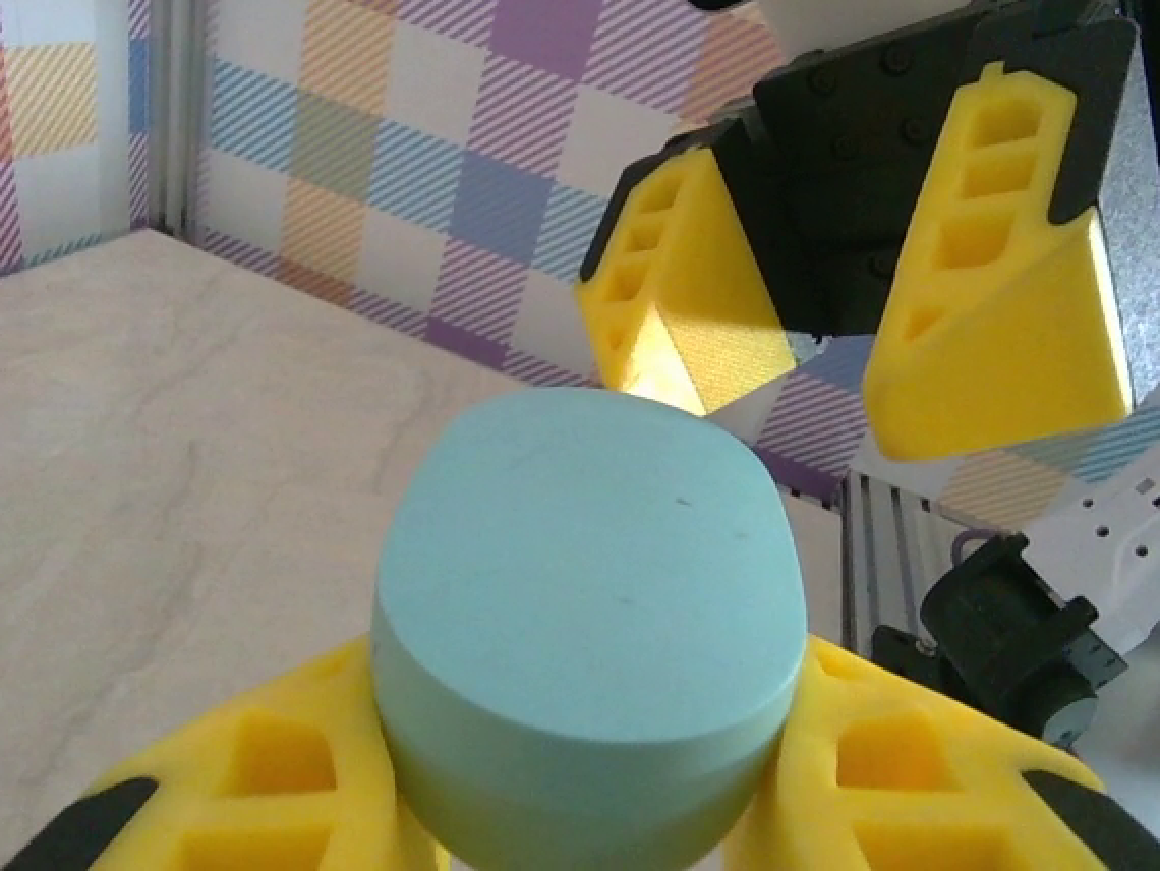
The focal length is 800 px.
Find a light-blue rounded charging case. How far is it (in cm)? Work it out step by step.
Location: (593, 611)
Endpoints: (373, 629), (804, 629)
Size in the image = 804 − 373 = 431 px
Actual size ≈ 3.6 cm
Depth = focal length × actual size ÷ size in the image = 800 × 3.6 ÷ 431 = 6.7 cm
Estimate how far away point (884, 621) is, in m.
0.584
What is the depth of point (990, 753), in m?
0.063
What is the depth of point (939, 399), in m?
0.111
